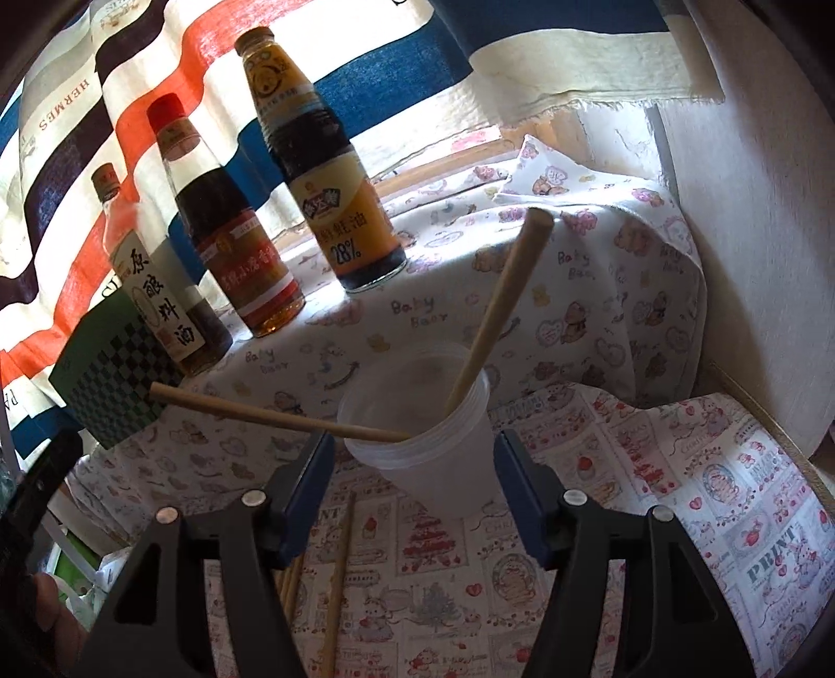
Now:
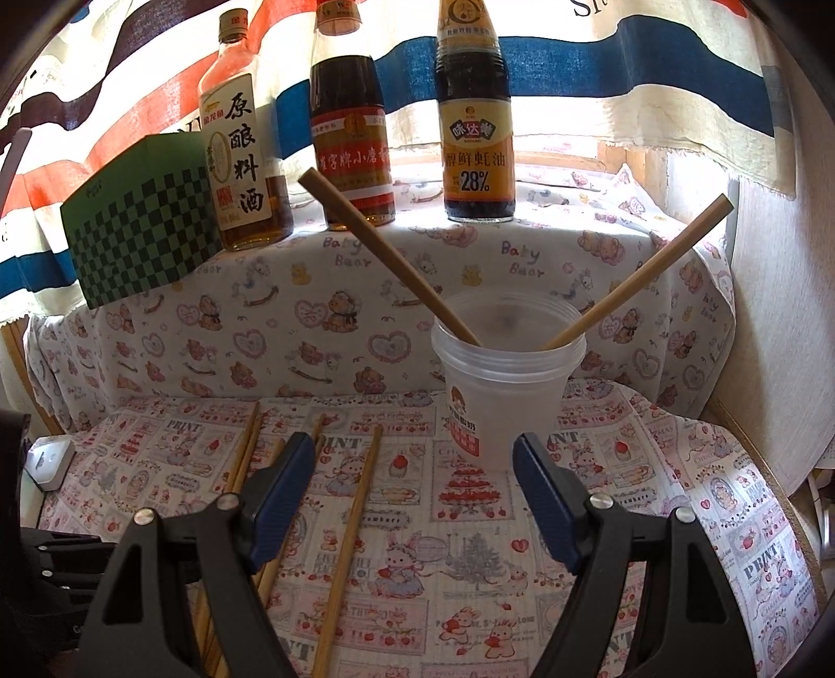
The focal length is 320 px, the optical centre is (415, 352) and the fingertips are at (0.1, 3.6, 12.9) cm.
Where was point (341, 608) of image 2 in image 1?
[335, 653]
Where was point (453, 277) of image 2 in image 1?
[362, 350]
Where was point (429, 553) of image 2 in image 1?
[396, 603]
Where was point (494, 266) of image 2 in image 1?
[395, 327]
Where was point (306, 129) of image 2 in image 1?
[197, 256]
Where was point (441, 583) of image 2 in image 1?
[406, 628]
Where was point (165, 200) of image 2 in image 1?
[120, 360]
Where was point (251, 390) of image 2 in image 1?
[254, 480]
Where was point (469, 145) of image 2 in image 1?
[324, 220]
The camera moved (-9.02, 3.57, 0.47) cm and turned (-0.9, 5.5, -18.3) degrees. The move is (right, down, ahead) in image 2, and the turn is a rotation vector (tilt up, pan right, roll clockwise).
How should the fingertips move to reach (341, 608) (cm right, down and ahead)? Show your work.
Match in image 1: (335, 653)
Lens distortion: too large to triangulate
Estimated depth ≈ 13.2 cm
Right of the camera ≈ -4.1 cm
Down from the camera ≈ 14.2 cm
From the fingertips = (right, down, depth) − fingertips = (-4.1, 14.2, 13.2) − (0.1, 3.6, 12.9) = (-4.2, 10.6, 0.3) cm
Between the fingers? no
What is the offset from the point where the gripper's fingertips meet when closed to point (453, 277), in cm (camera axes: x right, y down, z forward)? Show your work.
Match in image 1: (362, 350)
Lens distortion: small
Corrected for the turn = (362, 350) rotated by (0.9, -5.5, 18.3) degrees = (335, 323)
Shift in x = 335 − 453 = -118 px
Pixels from centre = 335 − 415 = -80 px
Depth = (focal length × move right − pixels from centre × move ahead) / shift = (320 × (-9.02) − (-80) × 0.47) / (-118) = (-2886.4 − (-37.6)) / (-118) = -2848.8 / (-118) = 24.1 cm
Right of the camera ≈ 3.0 cm
Down from the camera ≈ -5.8 cm
From the fingertips = (right, down, depth) − fingertips = (3.0, -5.8, 24.1) − (0.1, 3.6, 12.9) = (2.9, -9.4, 11.2) cm
Between the fingers? no
